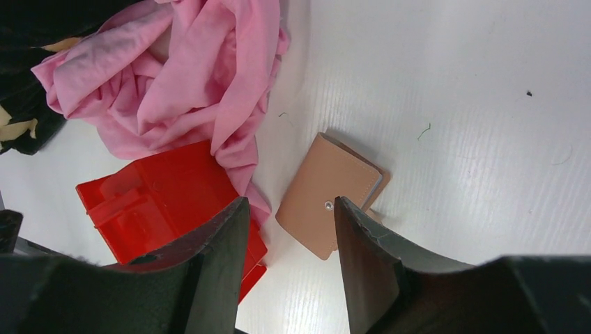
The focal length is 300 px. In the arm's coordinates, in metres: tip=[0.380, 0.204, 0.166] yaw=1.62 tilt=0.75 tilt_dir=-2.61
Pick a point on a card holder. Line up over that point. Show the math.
Card holder: at (335, 174)
Going straight down, the gripper lands at: (350, 154)
Gap right in the image ≈ -0.013 m
Gap up in the image ≈ -0.019 m
Image right, in the arm's axes = (cos(yaw), sin(yaw)) = (cos(1.62), sin(1.62)) = (-0.049, 0.999)
Image up, in the arm's axes = (-sin(yaw), cos(yaw)) = (-0.999, -0.049)
Move = gap right × image right + gap up × image up = -0.013 × (-0.049, 0.999) + (-0.019) × (-0.999, -0.049) = (0.020, -0.012) m
Target = tip + move = (0.380, 0.204) + (0.020, -0.012) = (0.400, 0.192) m
Length of the move = √(0.020² + (-0.012)²) = 0.023 m
Already lined up (within 0.02 m)? 0.023 ≥ 0.02, so no
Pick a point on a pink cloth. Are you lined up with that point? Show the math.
Pink cloth: at (159, 107)
Going straight down, the gripper lands at: (350, 154)
Gap right in the image ≈ -0.170 m
Gap up in the image ≈ 0.040 m
Image right, in the arm's axes = (cos(yaw), sin(yaw)) = (cos(1.62), sin(1.62)) = (-0.049, 0.999)
Image up, in the arm's axes = (-sin(yaw), cos(yaw)) = (-0.999, -0.049)
Move = gap right × image right + gap up × image up = -0.170 × (-0.049, 0.999) + 0.040 × (-0.999, -0.049) = (-0.032, -0.172) m
Target = tip + move = (0.380, 0.204) + (-0.032, -0.172) = (0.348, 0.032) m
Length of the move = √((-0.032)² + (-0.172)²) = 0.175 m
Lined up (within 0.02 m)? 0.175 ≥ 0.02, so no
